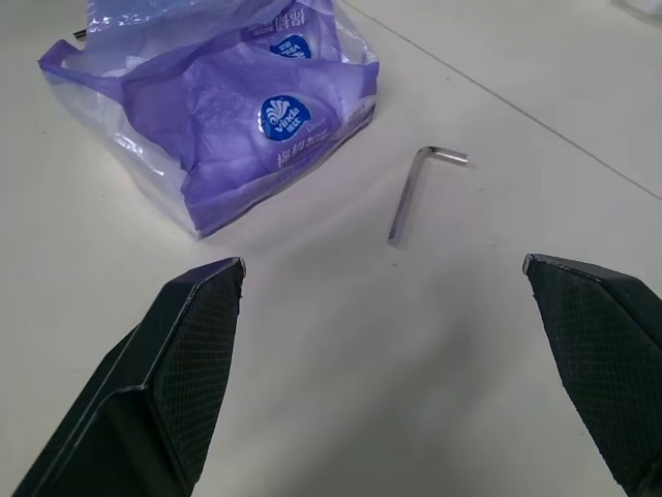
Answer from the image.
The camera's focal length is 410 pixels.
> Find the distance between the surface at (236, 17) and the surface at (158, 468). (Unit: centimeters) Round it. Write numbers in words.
twenty-one centimetres
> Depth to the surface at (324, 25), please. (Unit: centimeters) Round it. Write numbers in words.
twenty-three centimetres
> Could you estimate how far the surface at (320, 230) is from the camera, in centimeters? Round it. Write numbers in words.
twenty centimetres
